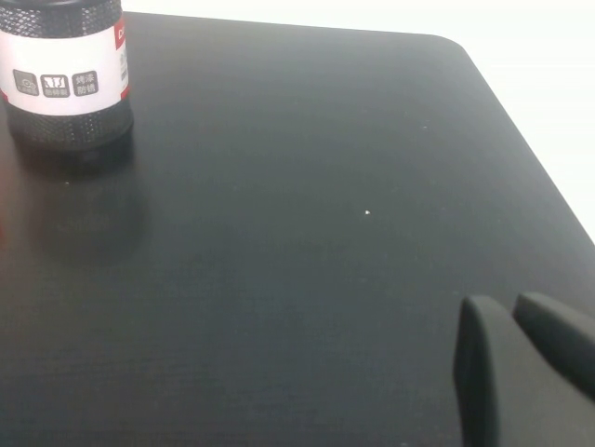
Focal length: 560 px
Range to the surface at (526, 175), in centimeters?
41.8 centimeters or so.
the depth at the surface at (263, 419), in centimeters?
24.5 centimeters from the camera.
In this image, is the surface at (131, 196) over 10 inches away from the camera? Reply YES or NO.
YES
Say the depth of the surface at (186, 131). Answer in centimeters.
It's about 40.7 centimeters away.
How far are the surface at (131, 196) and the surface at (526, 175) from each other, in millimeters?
approx 280 millimeters
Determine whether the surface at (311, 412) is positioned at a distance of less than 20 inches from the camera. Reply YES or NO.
YES
